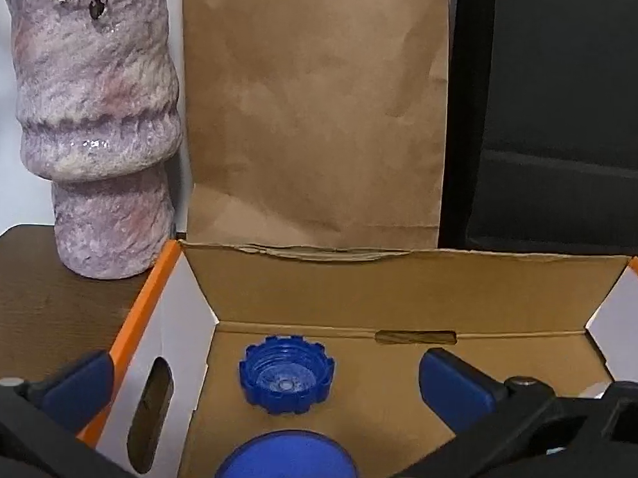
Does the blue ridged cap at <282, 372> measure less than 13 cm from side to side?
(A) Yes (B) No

A

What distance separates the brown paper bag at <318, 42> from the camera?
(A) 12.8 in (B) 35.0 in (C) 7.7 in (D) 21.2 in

A

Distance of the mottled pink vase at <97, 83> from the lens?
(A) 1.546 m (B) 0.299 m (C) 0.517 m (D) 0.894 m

B

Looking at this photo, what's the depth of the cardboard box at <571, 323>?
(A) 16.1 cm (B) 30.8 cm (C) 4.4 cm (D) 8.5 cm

B

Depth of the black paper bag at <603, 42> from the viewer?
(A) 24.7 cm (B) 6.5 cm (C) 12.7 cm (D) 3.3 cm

A

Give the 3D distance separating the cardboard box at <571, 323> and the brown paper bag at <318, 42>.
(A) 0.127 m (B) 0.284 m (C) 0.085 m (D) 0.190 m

B

